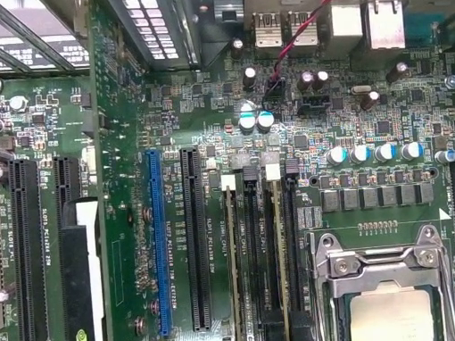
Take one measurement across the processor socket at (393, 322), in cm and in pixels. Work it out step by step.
Real size ≈ 4.3 cm
Opposite edges: (351, 322), (433, 322)
Size in pixels = 433 - 351 = 82 px
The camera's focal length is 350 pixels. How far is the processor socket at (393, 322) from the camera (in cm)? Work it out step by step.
Depth = focal length × real size / size in pixels = 350 × 4.3 / 82 = 18.4 cm
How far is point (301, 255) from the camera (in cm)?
18.4
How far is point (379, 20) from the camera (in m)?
0.162
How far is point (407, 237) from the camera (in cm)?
18.9
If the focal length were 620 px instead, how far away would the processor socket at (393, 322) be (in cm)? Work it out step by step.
Depth = focal length × real size / size in pixels = 620 × 4.3 / 82 = 32.5 cm
